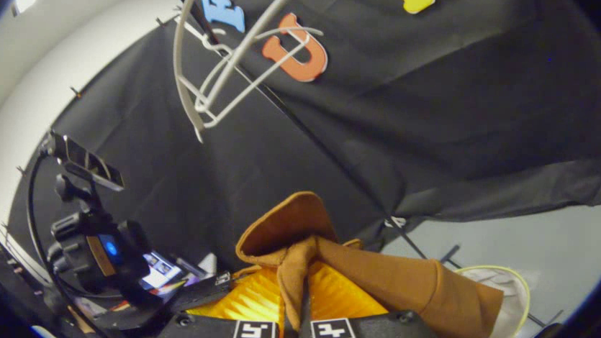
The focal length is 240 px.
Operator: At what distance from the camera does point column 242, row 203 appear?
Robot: 126.1 centimeters
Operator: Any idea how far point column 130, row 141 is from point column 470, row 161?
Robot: 163.0 centimeters
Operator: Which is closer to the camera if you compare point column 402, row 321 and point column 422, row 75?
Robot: point column 402, row 321
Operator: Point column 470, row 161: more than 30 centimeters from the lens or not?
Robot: yes
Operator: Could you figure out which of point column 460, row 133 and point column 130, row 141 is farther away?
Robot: point column 130, row 141
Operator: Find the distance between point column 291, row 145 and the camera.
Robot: 107.5 centimeters
